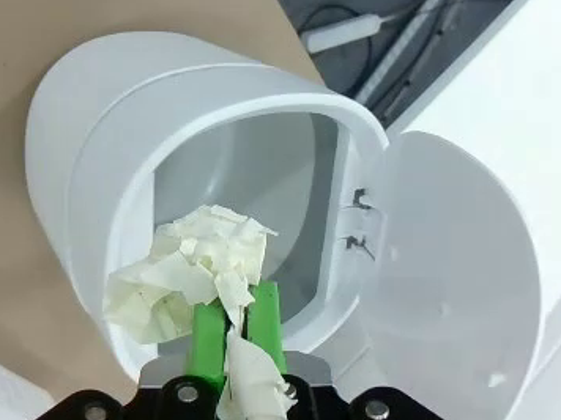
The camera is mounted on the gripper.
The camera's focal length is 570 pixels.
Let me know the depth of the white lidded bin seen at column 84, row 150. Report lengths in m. Depth: 0.203 m.
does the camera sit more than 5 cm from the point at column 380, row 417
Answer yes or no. Yes
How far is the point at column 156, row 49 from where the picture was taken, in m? I'd say 0.243 m.
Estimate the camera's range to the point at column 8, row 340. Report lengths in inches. 12.7 in from the camera.
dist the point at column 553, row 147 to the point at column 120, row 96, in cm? Around 59.4 cm, point to point.
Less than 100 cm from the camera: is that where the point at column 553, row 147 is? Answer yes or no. Yes
